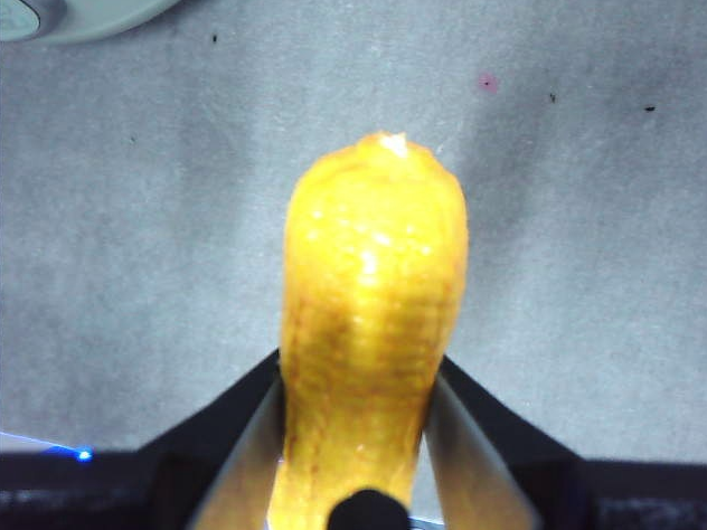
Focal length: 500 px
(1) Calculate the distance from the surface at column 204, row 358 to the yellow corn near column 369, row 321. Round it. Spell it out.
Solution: Twenty-three centimetres.
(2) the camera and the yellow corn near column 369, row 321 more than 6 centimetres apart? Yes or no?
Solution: Yes.
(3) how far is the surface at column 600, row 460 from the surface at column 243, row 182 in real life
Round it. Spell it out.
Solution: Twenty-seven centimetres.
